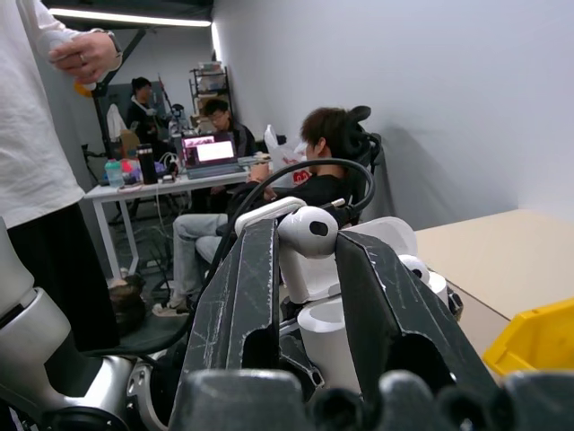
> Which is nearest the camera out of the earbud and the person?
the earbud
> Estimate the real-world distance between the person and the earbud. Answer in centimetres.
89 centimeters
